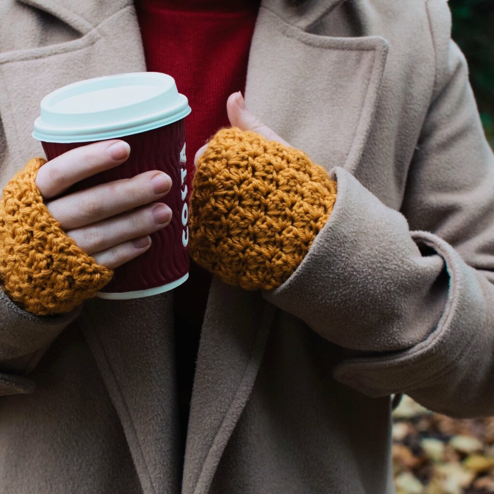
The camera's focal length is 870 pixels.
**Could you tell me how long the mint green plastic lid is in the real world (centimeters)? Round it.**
9 centimeters

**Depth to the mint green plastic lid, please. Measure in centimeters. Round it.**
49 centimeters

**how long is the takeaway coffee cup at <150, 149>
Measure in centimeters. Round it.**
13 centimeters

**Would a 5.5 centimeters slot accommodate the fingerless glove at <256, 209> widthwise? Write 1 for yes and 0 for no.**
0

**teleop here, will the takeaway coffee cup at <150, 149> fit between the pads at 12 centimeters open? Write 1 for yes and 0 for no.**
1

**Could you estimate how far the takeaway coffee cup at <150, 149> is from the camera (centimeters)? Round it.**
51 centimeters

